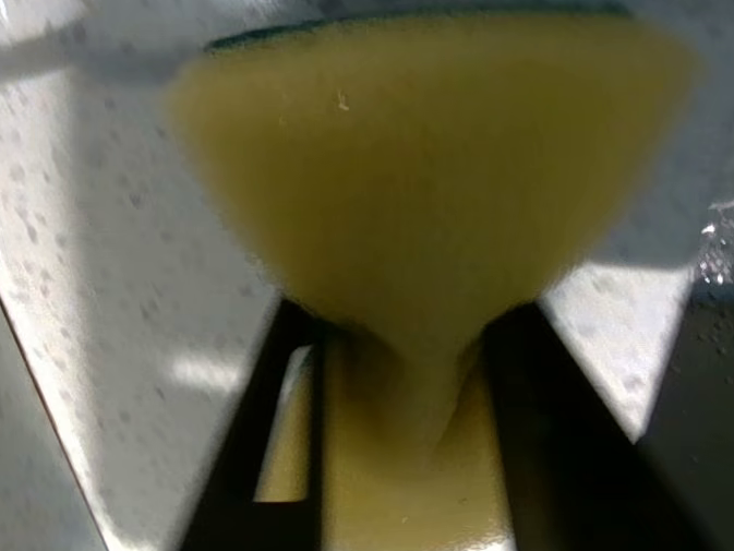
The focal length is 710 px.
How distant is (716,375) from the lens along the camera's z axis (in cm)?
38.0

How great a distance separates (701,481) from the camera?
0.339 m

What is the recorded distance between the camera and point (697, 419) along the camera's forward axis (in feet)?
1.198

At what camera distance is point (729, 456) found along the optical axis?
0.345 m

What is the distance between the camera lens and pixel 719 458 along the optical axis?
0.346m

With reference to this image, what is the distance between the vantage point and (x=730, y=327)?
15.53 inches

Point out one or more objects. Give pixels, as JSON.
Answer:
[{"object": "sponge", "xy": [430, 164]}]
